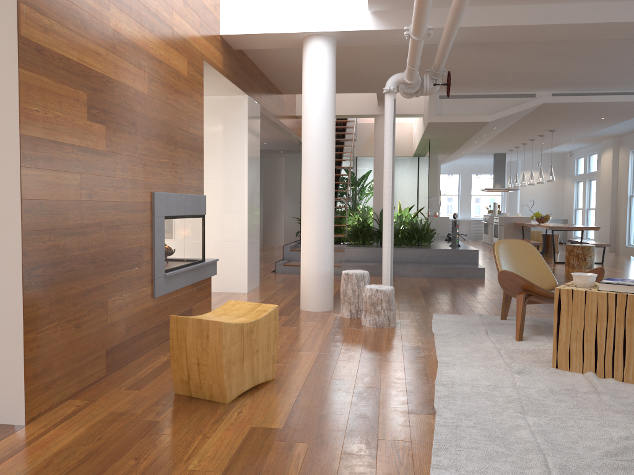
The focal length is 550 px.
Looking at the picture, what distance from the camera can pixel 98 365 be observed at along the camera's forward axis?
3.10 metres

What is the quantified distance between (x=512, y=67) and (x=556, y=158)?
11281 millimetres

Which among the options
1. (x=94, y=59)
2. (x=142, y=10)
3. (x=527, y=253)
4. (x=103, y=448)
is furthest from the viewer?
(x=527, y=253)

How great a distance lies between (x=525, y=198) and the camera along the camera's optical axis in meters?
16.9

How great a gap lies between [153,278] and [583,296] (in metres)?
2.78

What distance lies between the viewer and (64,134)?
2746 millimetres

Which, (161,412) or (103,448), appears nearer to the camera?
(103,448)

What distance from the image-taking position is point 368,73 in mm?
6947

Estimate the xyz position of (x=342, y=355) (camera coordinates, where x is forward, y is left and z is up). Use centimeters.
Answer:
(371, -17, -80)

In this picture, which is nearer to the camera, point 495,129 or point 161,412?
point 161,412

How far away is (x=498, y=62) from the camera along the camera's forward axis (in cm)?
636

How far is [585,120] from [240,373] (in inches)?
339

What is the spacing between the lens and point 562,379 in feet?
10.6

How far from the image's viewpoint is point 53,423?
2510mm

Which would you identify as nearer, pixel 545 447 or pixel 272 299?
pixel 545 447

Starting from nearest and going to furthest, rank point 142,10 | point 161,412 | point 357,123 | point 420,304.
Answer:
point 161,412 < point 142,10 < point 420,304 < point 357,123

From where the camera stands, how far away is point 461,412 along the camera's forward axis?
8.75 feet

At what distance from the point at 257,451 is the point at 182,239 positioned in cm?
241

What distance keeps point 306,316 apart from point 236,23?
282 centimetres

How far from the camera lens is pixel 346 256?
8.81m

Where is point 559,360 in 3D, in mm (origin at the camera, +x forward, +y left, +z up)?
(3396, -1499, -760)

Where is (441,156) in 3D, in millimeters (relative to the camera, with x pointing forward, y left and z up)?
(13190, -2982, 1956)

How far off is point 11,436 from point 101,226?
1.19 metres
